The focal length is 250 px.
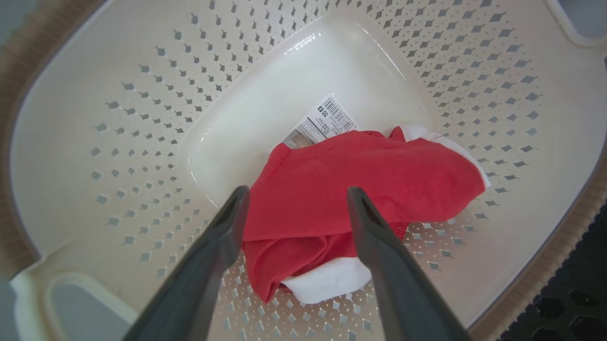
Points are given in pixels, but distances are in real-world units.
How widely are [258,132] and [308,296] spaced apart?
161 millimetres

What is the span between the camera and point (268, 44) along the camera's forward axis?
0.728ft

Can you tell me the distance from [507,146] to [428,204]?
0.099 m

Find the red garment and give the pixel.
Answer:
(352, 180)

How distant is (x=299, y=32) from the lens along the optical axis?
0.240m

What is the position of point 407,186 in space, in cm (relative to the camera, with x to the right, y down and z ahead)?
(6.5, 1.0, 15.3)

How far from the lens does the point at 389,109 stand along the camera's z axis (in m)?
0.279

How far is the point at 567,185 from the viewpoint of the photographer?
0.141 metres

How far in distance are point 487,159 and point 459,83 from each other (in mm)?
74

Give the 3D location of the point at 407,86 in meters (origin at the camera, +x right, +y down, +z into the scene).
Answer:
(0.109, -0.088, 0.261)

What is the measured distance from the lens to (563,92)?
0.163 meters

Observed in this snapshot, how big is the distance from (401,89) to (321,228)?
19.5 centimetres

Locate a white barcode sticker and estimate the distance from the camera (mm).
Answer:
[327,121], 264 mm

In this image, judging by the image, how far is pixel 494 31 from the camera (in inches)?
7.11

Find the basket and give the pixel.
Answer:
(127, 119)

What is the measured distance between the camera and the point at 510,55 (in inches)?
7.16

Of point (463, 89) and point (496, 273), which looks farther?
point (463, 89)

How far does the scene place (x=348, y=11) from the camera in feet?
0.775

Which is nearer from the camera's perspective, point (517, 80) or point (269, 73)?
point (517, 80)

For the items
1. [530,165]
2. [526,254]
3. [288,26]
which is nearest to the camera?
[526,254]
